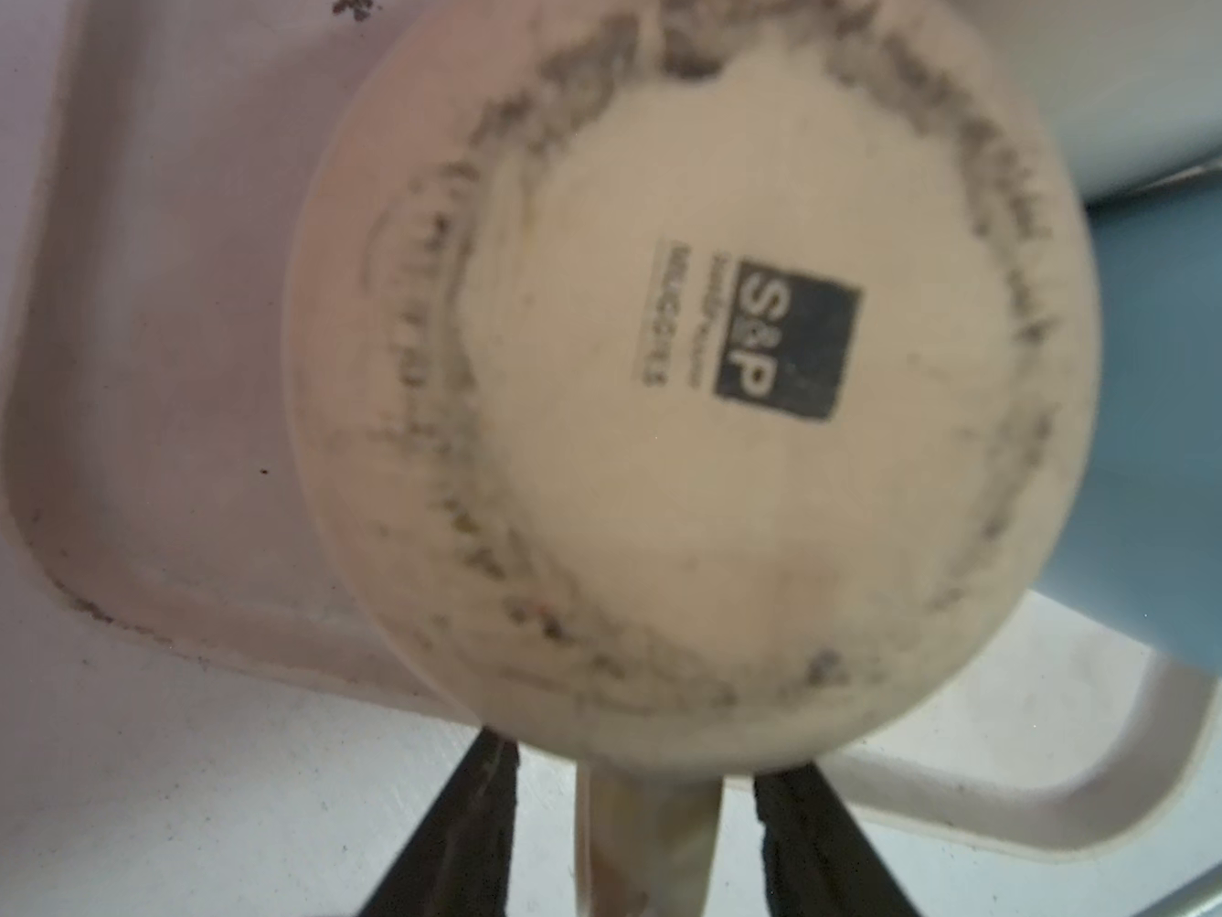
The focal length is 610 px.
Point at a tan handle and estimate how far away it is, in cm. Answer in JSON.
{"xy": [620, 858], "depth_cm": 7.7}
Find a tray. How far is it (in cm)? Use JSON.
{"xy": [229, 36], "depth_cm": 12.6}
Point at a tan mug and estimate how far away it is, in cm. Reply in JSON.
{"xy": [693, 294], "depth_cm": 5.0}
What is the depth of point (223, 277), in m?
0.129
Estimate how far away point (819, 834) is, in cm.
7.1
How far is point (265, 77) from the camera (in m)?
0.127
